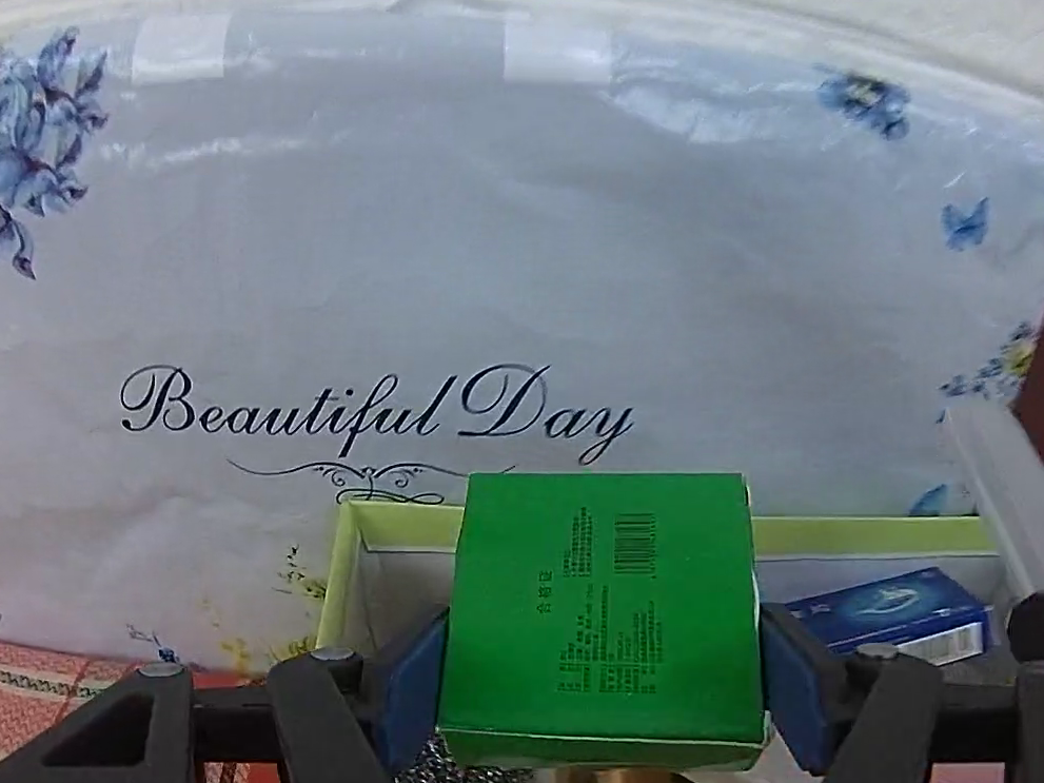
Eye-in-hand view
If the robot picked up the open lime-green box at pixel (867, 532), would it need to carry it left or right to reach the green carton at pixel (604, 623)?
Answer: left
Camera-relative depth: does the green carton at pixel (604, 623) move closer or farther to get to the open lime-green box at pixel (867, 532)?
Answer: farther
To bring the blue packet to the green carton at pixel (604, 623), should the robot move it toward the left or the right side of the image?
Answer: left
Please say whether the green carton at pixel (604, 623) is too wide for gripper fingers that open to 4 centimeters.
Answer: yes
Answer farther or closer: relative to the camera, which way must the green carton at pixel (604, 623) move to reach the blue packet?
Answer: farther
